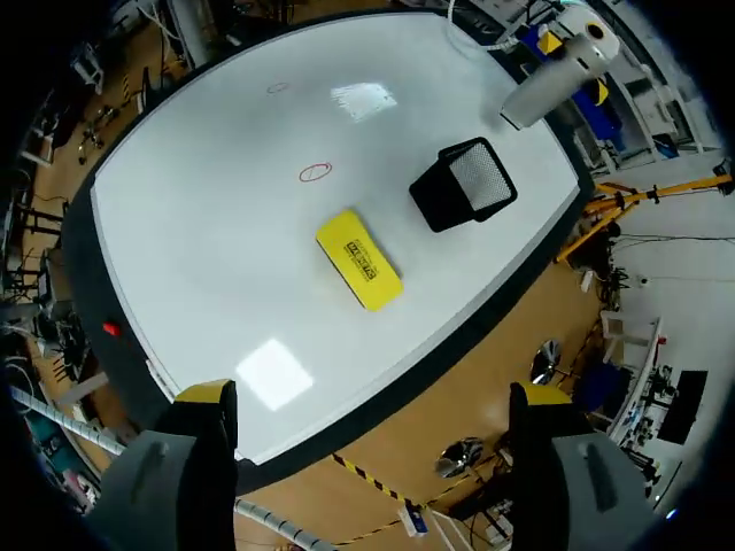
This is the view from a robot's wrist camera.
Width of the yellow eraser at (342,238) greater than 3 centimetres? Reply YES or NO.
YES

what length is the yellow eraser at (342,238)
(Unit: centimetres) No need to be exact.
Roughly 11 centimetres

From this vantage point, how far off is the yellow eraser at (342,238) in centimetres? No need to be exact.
Roughly 26 centimetres

